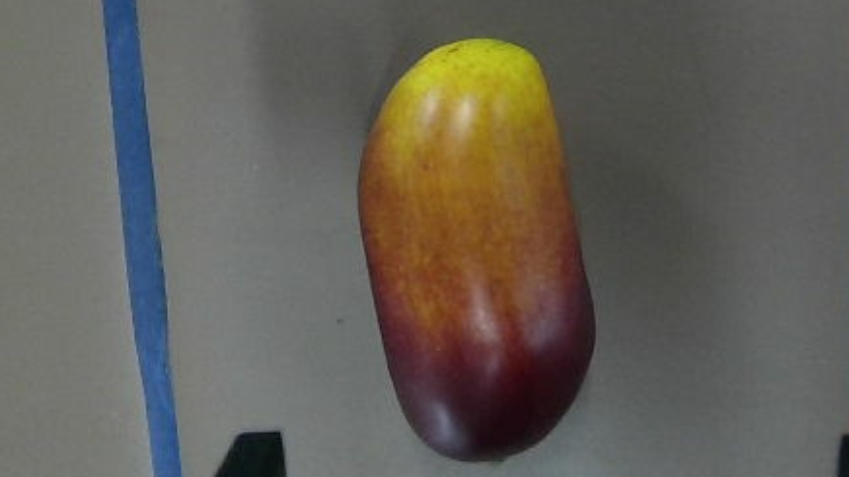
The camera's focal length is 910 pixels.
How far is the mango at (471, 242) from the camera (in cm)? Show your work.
Actual size ≈ 12.4 cm
Edge pixels: (436, 49), (511, 454)
Apparent size = √((511 − 436)² + (454 − 49)²) = 412 px
Depth = focal length × actual size ÷ apparent size = 910 × 12.4 ÷ 412 = 27.4 cm
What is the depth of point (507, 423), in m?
0.267
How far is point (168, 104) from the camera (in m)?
0.303
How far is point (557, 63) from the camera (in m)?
0.300
